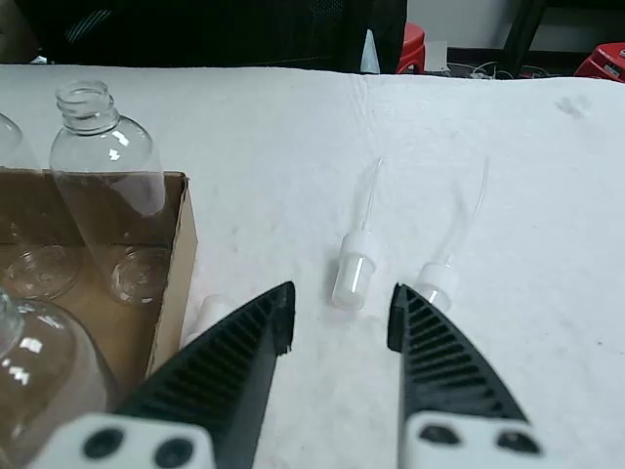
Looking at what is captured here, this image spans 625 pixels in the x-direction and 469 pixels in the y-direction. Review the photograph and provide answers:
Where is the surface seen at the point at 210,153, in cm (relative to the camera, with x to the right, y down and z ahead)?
(-7.6, -5.8, 35.0)

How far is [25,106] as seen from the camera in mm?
393

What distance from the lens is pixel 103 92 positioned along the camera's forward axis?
168 mm

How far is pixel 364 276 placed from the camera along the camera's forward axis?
25.1 centimetres

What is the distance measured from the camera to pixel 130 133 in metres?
0.181

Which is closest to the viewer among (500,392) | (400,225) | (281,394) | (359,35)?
(500,392)

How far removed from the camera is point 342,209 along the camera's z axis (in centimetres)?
30.6

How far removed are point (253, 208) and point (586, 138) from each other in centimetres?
29.8

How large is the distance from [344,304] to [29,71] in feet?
1.315

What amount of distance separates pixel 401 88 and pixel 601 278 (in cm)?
24.8

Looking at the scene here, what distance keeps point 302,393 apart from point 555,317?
14.9 centimetres

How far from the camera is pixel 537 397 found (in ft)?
0.713

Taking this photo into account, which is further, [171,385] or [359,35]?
[359,35]

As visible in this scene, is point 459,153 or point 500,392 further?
point 459,153

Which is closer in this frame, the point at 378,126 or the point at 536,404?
the point at 536,404

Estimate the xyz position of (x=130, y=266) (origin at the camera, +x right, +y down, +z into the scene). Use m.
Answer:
(-0.096, 0.021, 0.241)

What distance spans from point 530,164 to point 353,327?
0.219 m

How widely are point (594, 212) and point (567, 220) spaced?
26 millimetres

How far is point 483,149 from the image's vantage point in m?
0.369

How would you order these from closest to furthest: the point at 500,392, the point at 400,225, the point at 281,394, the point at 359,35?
the point at 500,392 → the point at 281,394 → the point at 400,225 → the point at 359,35

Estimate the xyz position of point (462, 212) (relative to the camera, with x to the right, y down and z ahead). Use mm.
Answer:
(108, -10, 308)

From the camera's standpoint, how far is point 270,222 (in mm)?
295

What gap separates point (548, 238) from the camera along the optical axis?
0.293 metres
